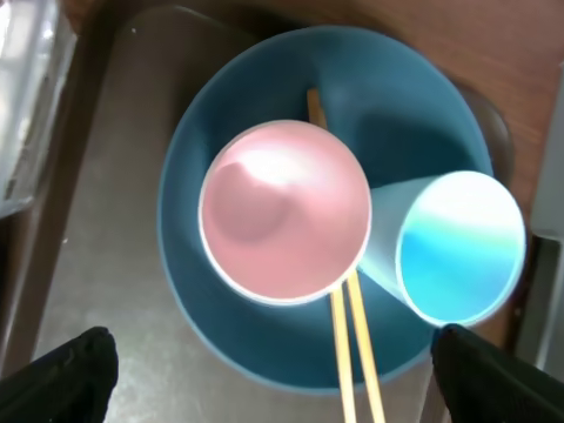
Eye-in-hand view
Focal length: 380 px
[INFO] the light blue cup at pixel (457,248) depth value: 22.6 cm
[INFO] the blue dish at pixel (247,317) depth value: 23.2 cm
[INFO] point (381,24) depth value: 26.7 cm
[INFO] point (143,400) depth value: 23.2 cm
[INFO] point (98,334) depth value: 8.6 cm
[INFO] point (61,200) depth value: 21.0 cm
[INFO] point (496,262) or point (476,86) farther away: Point (476,86)
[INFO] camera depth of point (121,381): 22.7 cm
